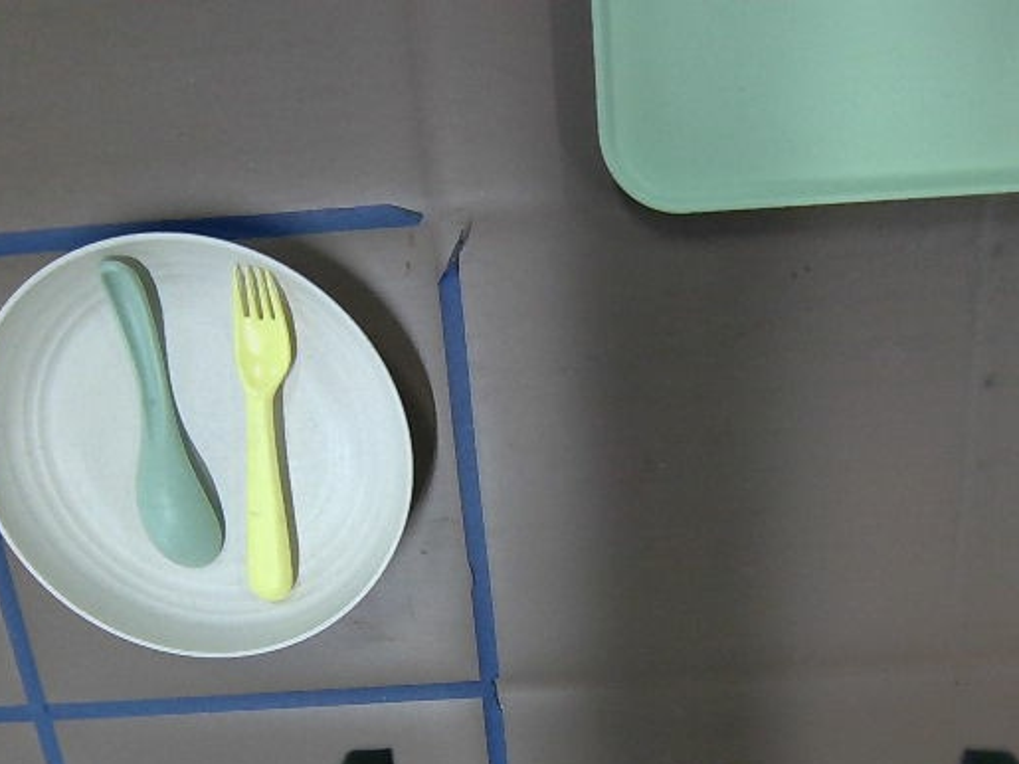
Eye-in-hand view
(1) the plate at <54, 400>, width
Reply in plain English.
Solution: Measured across, the plate at <54, 400> comes to 20.2 cm.
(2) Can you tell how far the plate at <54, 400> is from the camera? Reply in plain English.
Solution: Along the camera's viewing axis, the plate at <54, 400> is 43.8 cm out.
